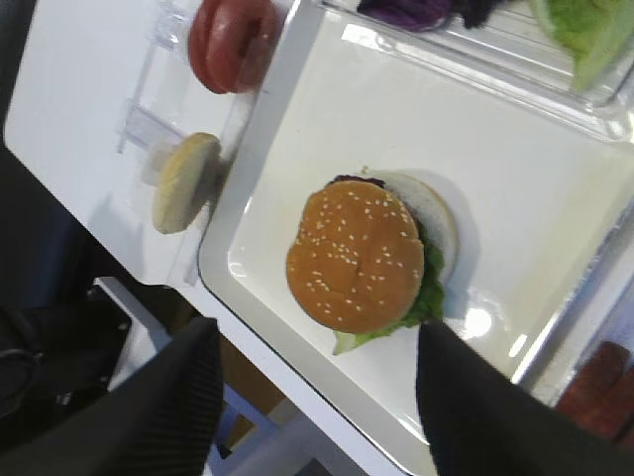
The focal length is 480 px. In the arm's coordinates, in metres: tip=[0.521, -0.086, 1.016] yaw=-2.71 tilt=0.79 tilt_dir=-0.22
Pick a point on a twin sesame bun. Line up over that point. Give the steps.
Twin sesame bun: pixel (355, 262)
Going straight down, the gripper lands at: (319, 357)
Gap right in the picture ≈ -0.072 m (measured in the arm's xy plane; from this camera angle, the point appears right of the landing spot)
Gap up in the picture ≈ 0.022 m
Picture right, in the arm's axes = (cos(yaw), sin(yaw)) = (cos(-2.71), sin(-2.71)) = (-0.908, -0.418)
Picture up, in the arm's axes = (-sin(yaw), cos(yaw)) = (0.418, -0.908)
Move = gap right × picture right + gap up × picture up = -0.072 × (-0.908, -0.418) + 0.022 × (0.418, -0.908) = (0.075, 0.010) m
Target = tip + move = (0.521, -0.086) + (0.075, 0.010) = (0.596, -0.076) m
Distance to move = √(0.075² + 0.010²) = 0.076 m
Lined up already (within 0.02 m)? 0.076 ≥ 0.02, so no
